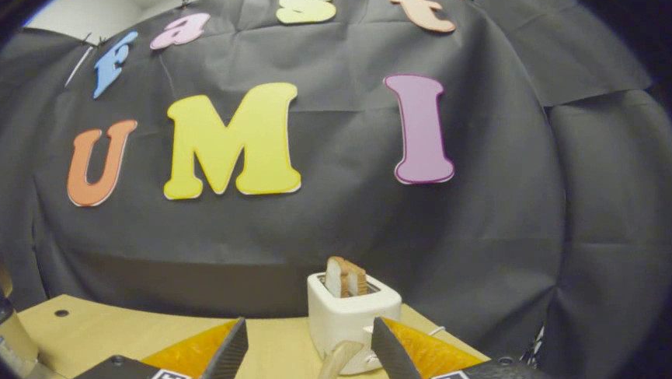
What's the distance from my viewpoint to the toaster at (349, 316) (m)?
Somewhere near 0.293 m.

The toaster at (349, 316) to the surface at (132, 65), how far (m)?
My estimate is 1.092 m.

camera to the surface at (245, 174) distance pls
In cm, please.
Maybe 55.7 cm.

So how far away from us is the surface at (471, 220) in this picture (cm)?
Roughly 57.1 cm.

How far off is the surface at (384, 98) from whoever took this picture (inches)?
It's 23.6 in away.

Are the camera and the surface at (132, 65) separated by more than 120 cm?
No

